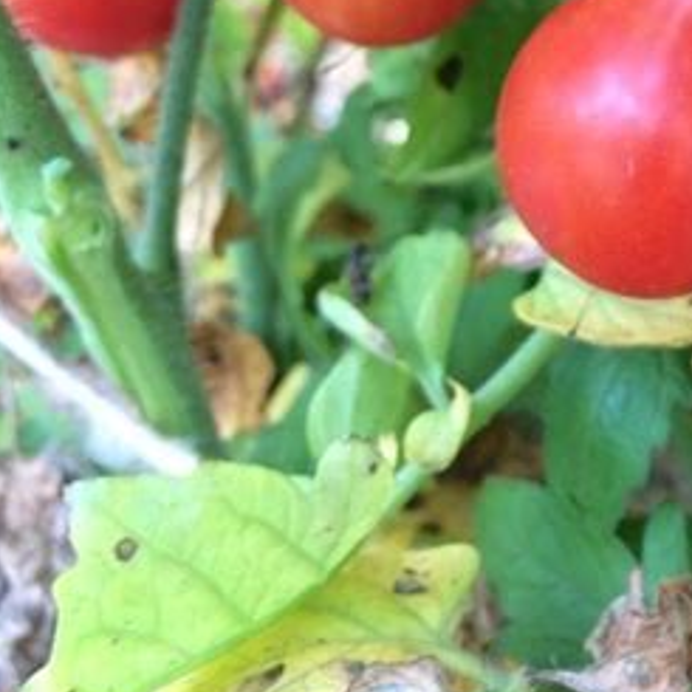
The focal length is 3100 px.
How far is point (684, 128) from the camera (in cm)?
32.6
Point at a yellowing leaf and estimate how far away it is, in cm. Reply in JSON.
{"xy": [193, 571], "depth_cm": 33.1}
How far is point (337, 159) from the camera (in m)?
0.465
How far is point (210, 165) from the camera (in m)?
0.469
